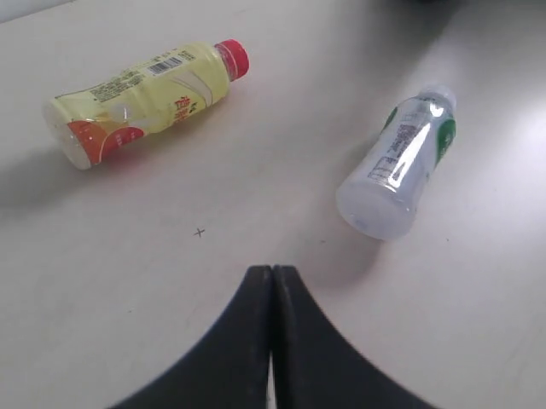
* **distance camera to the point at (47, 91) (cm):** 45.3
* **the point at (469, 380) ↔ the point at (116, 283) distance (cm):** 26.6
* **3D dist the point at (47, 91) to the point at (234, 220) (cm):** 25.9
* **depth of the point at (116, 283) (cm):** 32.3
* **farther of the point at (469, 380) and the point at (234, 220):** point at (234, 220)
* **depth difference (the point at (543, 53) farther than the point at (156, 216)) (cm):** 20.9
